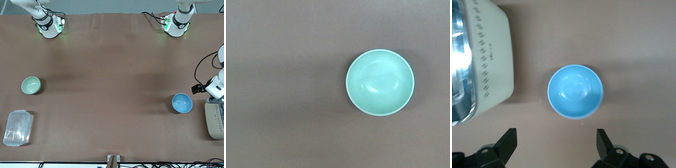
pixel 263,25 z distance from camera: 24.1 inches
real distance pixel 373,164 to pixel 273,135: 9.2 inches
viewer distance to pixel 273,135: 26.2 inches
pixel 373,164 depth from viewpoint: 25.3 inches
